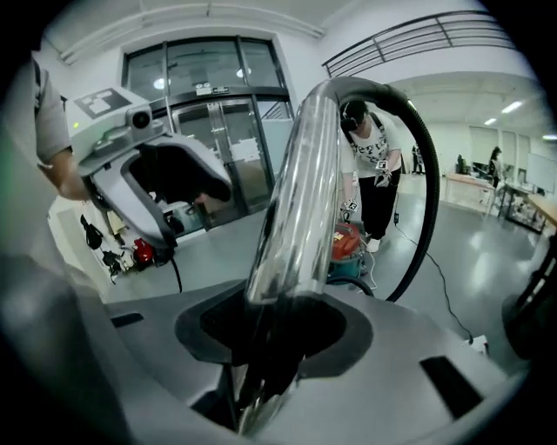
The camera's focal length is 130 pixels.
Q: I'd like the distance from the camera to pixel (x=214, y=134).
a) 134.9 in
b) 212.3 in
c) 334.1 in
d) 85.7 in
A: d
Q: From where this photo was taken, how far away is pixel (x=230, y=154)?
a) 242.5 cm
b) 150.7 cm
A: a
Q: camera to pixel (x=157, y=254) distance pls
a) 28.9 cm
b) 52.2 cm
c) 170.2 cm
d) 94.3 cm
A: c
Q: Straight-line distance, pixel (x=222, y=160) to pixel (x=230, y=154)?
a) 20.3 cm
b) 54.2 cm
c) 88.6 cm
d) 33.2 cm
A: a
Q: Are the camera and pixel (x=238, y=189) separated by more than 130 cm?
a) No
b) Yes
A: b
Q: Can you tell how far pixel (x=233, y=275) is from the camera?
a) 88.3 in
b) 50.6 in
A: b
